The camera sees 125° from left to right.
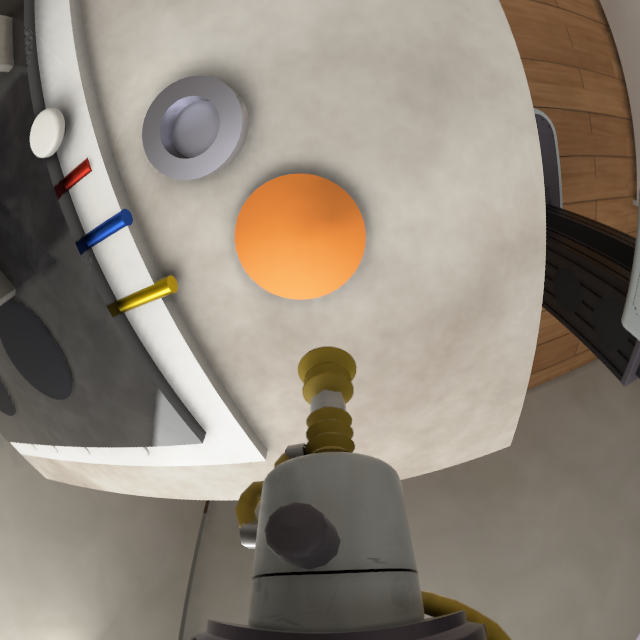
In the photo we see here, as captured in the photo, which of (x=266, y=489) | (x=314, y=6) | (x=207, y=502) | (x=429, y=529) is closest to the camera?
(x=266, y=489)

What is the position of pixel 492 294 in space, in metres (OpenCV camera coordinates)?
(0.167, -0.025, 0.249)

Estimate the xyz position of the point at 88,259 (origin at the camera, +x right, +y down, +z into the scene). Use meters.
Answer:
(-0.203, -0.053, 0.198)

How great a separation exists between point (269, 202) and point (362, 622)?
222mm

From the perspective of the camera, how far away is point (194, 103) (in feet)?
0.545

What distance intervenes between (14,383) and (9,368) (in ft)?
0.116

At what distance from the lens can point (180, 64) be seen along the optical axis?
5.79 inches

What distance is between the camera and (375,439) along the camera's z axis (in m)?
0.351

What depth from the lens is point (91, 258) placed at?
0.201 metres

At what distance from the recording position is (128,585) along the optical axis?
0.695 m

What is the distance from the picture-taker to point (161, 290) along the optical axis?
0.221 meters

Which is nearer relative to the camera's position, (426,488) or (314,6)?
(314,6)

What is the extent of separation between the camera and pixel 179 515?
1239mm

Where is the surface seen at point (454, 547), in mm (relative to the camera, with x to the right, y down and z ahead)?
(649, 1098, 1008)

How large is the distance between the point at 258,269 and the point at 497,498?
64.91 inches

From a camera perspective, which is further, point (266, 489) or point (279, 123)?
point (279, 123)

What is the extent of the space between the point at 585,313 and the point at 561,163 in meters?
1.008

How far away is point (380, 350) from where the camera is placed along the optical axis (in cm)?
28.0

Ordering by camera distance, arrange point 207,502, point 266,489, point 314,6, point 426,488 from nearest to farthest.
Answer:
point 266,489
point 314,6
point 426,488
point 207,502

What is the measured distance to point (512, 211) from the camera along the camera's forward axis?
20.8 centimetres

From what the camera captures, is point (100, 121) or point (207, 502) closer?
point (100, 121)

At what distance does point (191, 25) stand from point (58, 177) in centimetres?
16.8

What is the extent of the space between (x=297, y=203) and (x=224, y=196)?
0.196 ft
